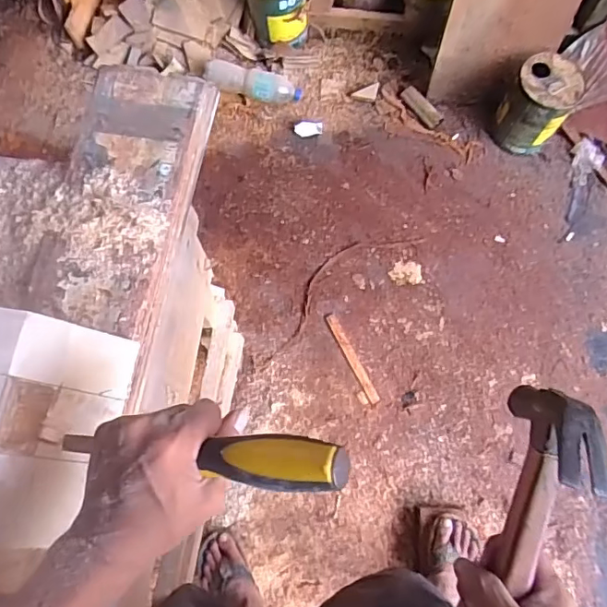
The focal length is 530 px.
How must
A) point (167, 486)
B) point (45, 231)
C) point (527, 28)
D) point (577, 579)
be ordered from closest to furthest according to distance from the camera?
1. point (167, 486)
2. point (45, 231)
3. point (577, 579)
4. point (527, 28)

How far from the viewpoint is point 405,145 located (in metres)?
1.54

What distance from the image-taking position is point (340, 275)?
140.8 centimetres

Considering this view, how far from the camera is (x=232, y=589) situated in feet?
3.67

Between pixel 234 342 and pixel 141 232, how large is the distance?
57.6 cm

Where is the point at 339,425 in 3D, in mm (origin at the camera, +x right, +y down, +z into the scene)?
(87, 300, 1291)

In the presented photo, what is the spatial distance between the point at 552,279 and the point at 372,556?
85.5 centimetres

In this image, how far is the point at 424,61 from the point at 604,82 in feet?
1.73

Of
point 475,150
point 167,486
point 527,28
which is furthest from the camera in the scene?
point 475,150

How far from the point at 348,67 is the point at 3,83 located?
1063 mm

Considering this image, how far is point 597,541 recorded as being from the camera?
1.23 metres

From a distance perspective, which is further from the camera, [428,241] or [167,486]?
[428,241]

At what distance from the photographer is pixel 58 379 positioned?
424 millimetres

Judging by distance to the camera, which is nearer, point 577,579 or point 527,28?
point 577,579

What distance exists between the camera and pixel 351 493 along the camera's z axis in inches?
48.82

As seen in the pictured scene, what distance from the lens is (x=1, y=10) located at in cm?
167.9

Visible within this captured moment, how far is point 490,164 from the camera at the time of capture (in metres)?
1.54

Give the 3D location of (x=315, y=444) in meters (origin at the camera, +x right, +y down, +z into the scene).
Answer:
(0.007, 0.084, 0.313)

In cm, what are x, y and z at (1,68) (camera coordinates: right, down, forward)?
(-93.7, -72.8, 163.0)

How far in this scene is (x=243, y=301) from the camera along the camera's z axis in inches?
54.52

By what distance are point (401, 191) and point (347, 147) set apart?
21.2 centimetres

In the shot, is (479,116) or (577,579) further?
(479,116)

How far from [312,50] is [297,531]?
4.547 ft
